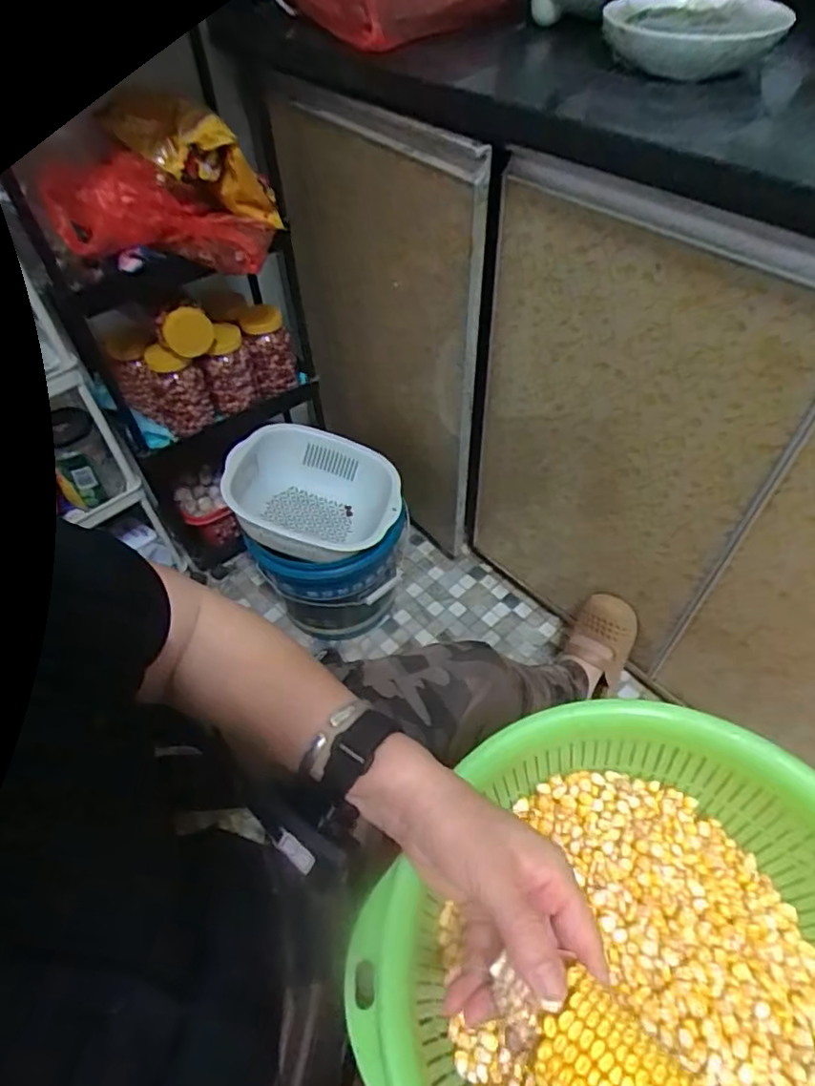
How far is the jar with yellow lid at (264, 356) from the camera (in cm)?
107.3
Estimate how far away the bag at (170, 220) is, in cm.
81.9
